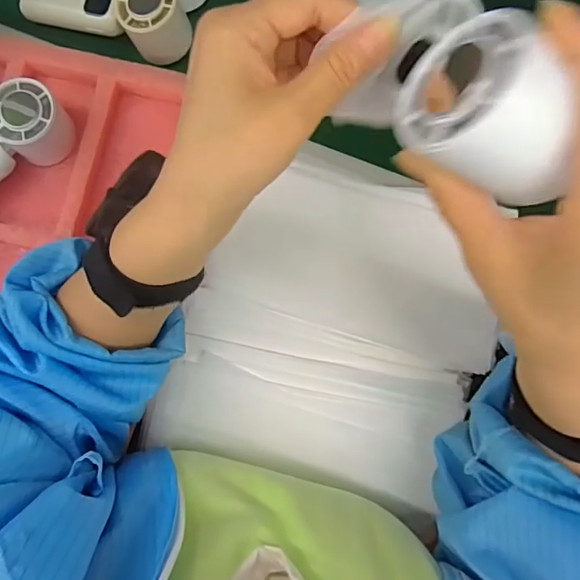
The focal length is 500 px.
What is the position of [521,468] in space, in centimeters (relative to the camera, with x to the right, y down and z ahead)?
(12.6, 9.8, 30.4)

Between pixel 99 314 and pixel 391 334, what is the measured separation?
23.6 cm

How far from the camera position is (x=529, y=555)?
291 millimetres

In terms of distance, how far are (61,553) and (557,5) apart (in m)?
0.270

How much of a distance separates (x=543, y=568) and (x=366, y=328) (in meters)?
0.190

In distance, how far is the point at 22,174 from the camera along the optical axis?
0.401 metres

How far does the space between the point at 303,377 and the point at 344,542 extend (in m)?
0.141

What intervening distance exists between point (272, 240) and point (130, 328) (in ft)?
0.473

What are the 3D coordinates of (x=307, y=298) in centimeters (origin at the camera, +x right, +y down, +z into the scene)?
(1.2, 0.6, 41.9)

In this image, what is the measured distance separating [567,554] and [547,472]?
3.8 centimetres

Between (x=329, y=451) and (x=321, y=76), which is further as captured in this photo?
(x=329, y=451)

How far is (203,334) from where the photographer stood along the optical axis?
1.316ft

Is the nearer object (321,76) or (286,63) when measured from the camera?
(321,76)

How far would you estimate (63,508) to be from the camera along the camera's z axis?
21.5 centimetres

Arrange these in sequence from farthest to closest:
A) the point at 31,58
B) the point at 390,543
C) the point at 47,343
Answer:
the point at 31,58 → the point at 390,543 → the point at 47,343

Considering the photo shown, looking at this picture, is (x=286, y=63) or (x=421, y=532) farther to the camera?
(x=421, y=532)

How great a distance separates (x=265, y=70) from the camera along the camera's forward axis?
210 mm

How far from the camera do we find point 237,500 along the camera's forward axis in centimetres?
29.7

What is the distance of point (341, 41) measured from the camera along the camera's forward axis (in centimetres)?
20.9

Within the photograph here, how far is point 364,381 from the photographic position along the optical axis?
1.379ft

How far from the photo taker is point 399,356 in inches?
16.60

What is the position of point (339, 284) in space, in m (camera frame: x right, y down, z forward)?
(0.039, -0.006, 0.421)

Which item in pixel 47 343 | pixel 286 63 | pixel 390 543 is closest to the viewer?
pixel 286 63
